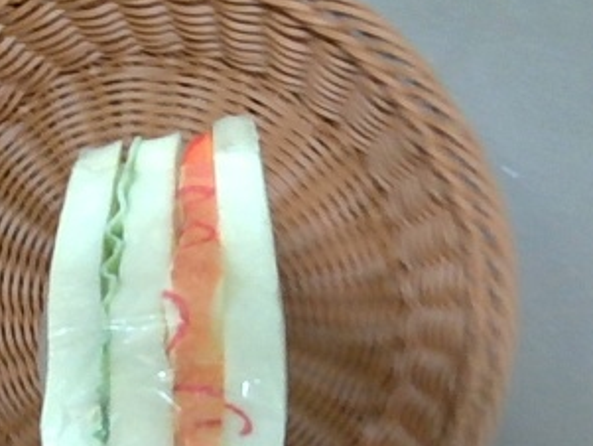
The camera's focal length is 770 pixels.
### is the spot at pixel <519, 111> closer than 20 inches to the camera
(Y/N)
Y

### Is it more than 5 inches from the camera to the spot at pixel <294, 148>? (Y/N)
Y

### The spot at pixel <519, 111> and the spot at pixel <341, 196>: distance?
approx. 3.3 inches

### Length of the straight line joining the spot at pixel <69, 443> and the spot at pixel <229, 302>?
approx. 1.8 inches

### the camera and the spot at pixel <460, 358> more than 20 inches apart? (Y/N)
N

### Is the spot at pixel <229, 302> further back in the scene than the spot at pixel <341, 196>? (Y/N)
N

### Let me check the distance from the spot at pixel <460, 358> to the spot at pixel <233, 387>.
approx. 6.8 inches

